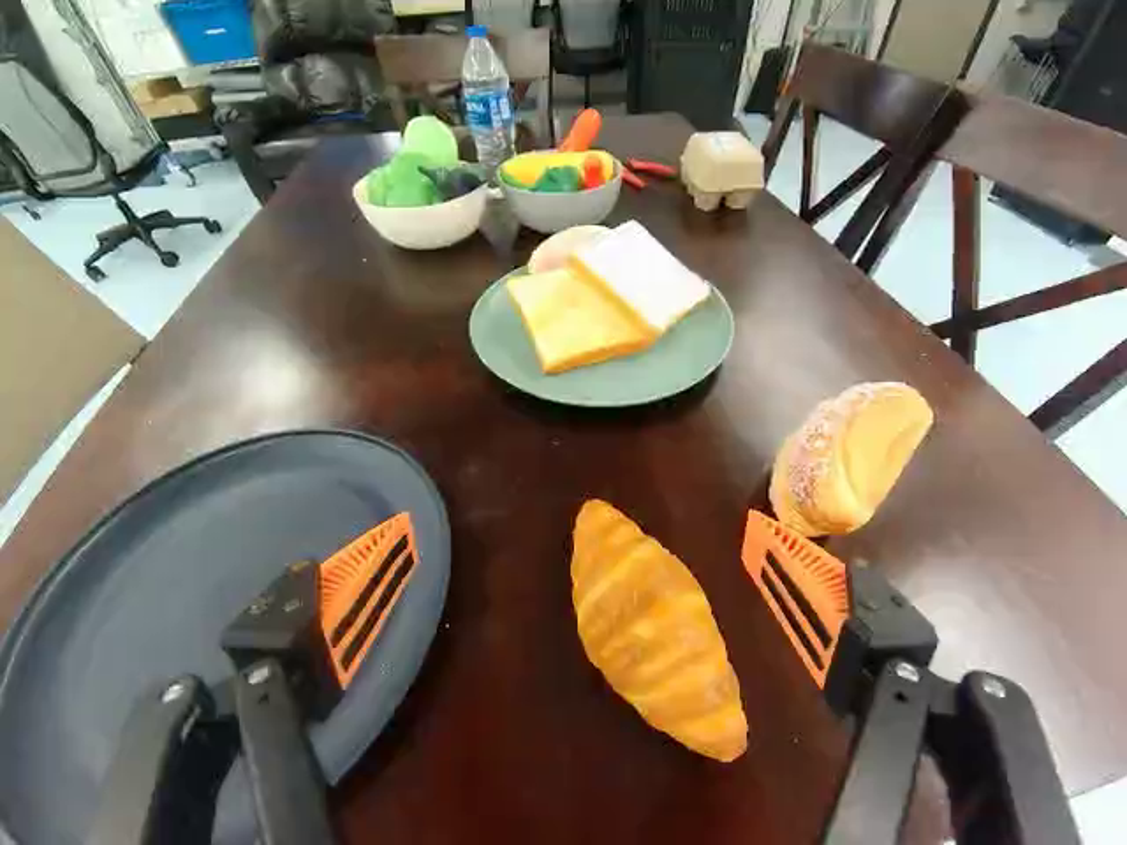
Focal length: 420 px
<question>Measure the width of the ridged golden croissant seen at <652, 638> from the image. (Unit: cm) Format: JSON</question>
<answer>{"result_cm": 6.3}</answer>
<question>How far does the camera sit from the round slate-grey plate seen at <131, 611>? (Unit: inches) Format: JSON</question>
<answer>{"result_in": 9.5}</answer>
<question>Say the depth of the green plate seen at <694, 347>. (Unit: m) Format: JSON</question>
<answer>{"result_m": 0.389}</answer>
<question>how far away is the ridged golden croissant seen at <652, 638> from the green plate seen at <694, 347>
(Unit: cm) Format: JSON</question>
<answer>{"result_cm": 27.3}</answer>
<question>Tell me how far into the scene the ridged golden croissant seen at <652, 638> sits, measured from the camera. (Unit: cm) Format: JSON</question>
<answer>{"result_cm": 19.5}</answer>
